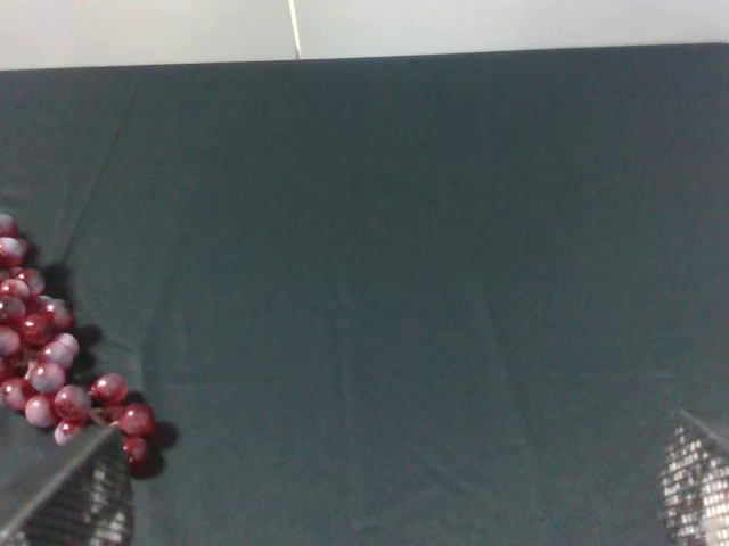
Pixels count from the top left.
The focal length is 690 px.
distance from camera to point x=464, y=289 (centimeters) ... 47.3
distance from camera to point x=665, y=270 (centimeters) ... 47.9
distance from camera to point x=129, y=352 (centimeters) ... 44.6
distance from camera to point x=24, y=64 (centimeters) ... 66.6
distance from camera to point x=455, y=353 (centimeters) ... 43.9
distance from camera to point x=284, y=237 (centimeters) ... 51.1
